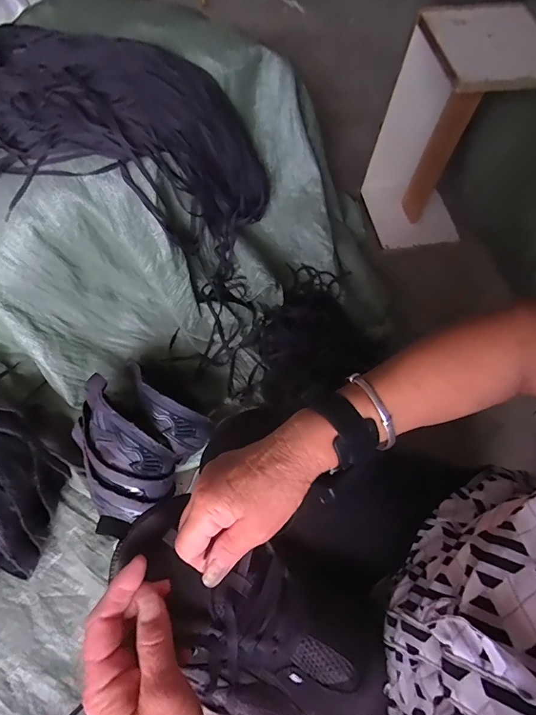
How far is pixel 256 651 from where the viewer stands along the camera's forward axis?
0.29 metres

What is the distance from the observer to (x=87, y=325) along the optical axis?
2.719 ft

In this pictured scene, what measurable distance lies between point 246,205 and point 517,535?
0.77 metres

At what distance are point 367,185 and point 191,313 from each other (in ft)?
2.13

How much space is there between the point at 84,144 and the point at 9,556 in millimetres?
650

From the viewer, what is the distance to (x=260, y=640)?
297mm

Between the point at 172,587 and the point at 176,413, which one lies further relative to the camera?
the point at 176,413

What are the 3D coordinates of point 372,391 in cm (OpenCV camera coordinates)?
(7.7, 2.5, 30.1)

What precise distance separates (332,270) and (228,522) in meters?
0.77

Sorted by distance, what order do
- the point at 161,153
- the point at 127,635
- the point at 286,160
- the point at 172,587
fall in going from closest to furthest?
the point at 127,635
the point at 172,587
the point at 161,153
the point at 286,160

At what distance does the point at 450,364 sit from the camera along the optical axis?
302 millimetres

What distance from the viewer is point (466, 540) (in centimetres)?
27.9

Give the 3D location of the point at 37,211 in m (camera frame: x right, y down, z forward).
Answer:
(-0.370, -0.232, 0.656)

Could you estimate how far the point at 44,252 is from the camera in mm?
693

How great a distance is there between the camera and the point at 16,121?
2.196 feet

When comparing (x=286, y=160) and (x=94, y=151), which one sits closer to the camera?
(x=94, y=151)

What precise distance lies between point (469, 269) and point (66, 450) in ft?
3.38

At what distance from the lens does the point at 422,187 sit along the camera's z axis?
3.549 ft

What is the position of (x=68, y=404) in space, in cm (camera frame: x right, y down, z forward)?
(-38.8, 9.2, 78.1)

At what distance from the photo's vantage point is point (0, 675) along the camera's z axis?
0.61 m

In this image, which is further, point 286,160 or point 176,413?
point 286,160

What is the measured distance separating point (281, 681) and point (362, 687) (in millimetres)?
61

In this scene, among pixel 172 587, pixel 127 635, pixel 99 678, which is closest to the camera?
pixel 99 678
